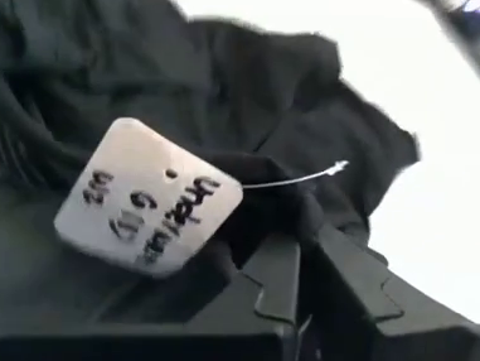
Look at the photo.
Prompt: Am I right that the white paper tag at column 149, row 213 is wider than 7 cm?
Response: no

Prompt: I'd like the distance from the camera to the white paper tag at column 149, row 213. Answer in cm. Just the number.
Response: 12

